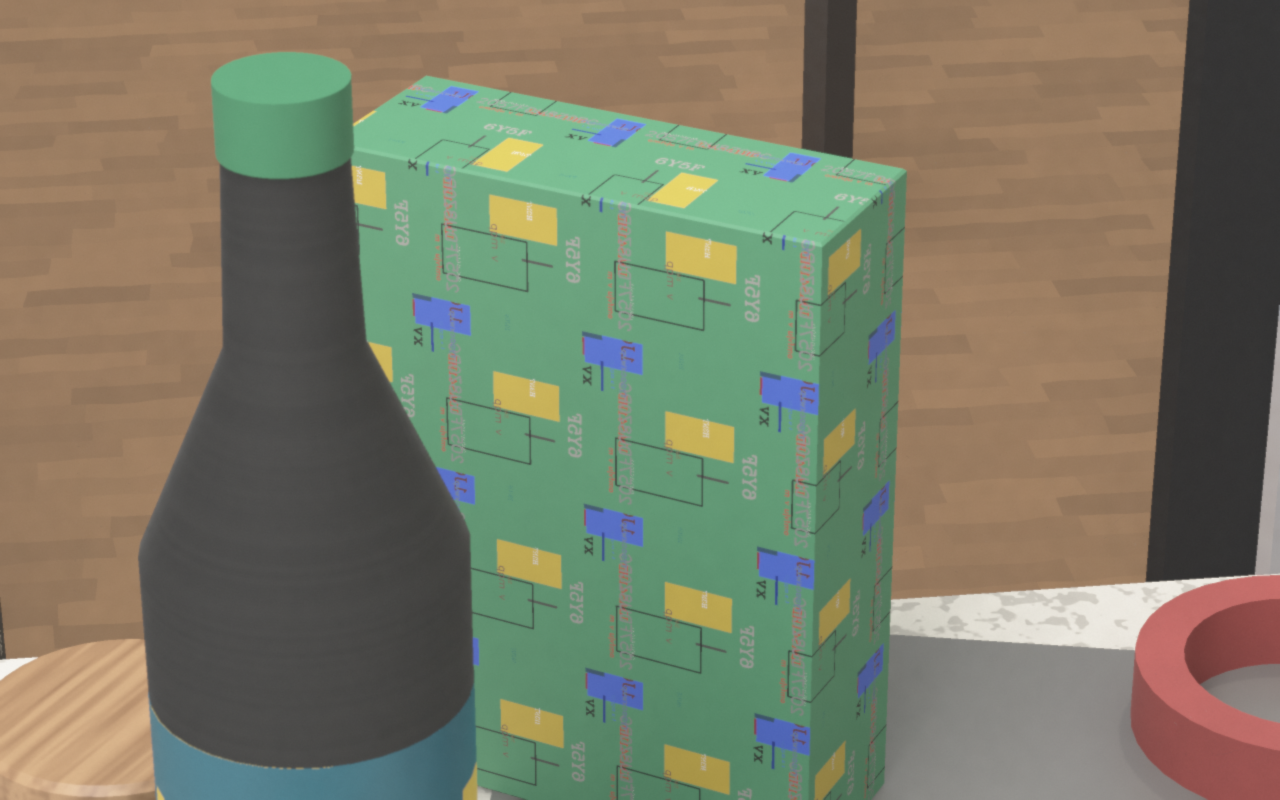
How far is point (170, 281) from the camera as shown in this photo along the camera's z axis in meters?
3.571

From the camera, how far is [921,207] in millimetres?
3735

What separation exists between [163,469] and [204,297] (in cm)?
36.8

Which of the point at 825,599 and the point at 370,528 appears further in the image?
the point at 825,599

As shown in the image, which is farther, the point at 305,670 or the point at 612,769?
the point at 612,769

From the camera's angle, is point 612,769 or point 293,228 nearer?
point 293,228

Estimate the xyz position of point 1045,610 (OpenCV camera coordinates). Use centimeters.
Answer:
(13.3, 6.9, 114.2)

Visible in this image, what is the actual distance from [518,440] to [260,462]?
0.225 m

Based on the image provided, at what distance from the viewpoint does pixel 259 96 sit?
0.738m

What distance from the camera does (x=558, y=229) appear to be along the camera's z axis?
948 millimetres

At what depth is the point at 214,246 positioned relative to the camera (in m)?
3.647

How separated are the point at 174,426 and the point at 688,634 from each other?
2345 millimetres

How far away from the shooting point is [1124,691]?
3.591 ft

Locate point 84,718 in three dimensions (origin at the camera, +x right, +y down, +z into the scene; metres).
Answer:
(-0.142, 0.081, 0.891)

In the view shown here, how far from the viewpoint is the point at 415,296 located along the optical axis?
980mm

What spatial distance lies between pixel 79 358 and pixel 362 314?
2687 mm

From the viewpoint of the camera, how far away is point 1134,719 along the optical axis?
107.1cm
